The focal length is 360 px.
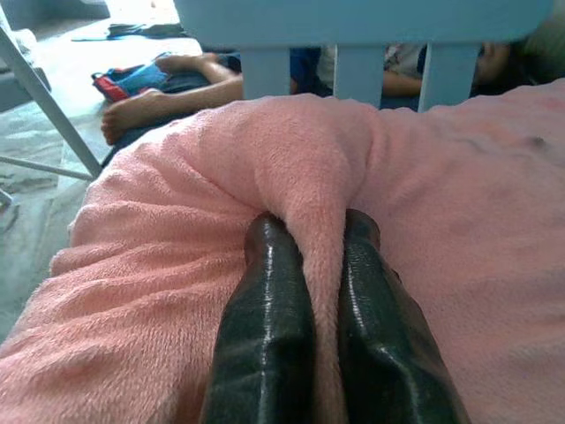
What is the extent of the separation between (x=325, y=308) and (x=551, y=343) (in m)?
0.06

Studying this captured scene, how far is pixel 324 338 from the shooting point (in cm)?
6.1

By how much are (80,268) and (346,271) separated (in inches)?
3.18

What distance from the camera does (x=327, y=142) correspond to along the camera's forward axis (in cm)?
8.9

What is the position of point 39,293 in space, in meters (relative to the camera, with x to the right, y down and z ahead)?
(-0.067, 0.022, 0.096)

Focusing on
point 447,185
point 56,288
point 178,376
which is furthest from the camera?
point 447,185

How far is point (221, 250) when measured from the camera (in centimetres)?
10.6

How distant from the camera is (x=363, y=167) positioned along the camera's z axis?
0.373 ft

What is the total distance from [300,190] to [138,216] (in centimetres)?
6.2

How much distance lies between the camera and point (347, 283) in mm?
64

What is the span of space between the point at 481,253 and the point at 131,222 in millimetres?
104

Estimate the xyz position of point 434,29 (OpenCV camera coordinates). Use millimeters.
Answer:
(124, -154, 300)

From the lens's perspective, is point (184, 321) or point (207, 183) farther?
point (207, 183)

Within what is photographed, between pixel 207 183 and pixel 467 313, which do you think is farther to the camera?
pixel 207 183

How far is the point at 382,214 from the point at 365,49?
0.25 meters

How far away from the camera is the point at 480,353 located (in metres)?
0.08

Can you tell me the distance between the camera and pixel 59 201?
91.7 centimetres

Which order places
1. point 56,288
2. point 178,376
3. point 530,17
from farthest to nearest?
point 530,17 → point 56,288 → point 178,376

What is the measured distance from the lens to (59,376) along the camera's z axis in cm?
6.8

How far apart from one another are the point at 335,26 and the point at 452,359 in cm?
28.7

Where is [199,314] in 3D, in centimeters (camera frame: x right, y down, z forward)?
(-2.0, 2.3, 8.3)

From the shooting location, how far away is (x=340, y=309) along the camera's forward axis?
0.204 feet

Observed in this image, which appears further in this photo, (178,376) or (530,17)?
(530,17)
